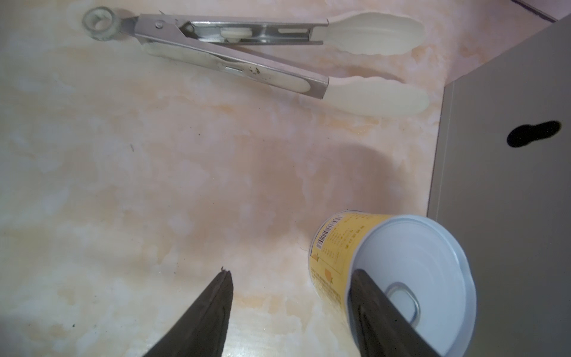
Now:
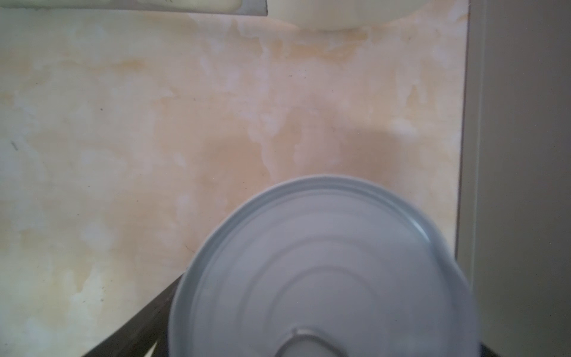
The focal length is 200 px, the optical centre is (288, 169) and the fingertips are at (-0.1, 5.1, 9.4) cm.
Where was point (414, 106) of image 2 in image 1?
[401, 173]
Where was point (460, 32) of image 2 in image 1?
[434, 132]
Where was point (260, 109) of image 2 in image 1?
[305, 155]
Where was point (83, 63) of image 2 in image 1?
[192, 100]
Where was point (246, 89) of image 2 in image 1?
[298, 141]
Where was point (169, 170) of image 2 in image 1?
[238, 185]
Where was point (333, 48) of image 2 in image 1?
[357, 125]
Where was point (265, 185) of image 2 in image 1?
[302, 208]
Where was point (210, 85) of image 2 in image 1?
[275, 133]
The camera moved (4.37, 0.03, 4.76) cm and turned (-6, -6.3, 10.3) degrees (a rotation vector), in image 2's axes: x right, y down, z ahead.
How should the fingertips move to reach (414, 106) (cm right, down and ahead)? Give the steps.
In image 1: (401, 173)
Lens distortion: small, but non-square pixels can throw off triangulation
Depth by eye: about 11.8 cm
Right of the camera: about 7.4 cm
Down from the camera: about -3.5 cm
From the fingertips = (right, down, depth) - fingertips = (7.4, -3.5, 11.8) - (-0.1, 5.1, 9.4) = (7.5, -8.6, 2.4) cm
If I closed now, would that point be between the fingertips? no
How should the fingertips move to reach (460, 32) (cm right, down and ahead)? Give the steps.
In image 1: (434, 132)
Lens distortion: small, but non-square pixels can throw off triangulation
Depth by eye: about 12.3 cm
Right of the camera: about 10.6 cm
Down from the camera: about -7.9 cm
From the fingertips = (right, down, depth) - fingertips = (10.6, -7.9, 12.3) - (-0.1, 5.1, 9.4) = (10.7, -13.0, 2.9) cm
If I closed now, would that point be between the fingertips? no
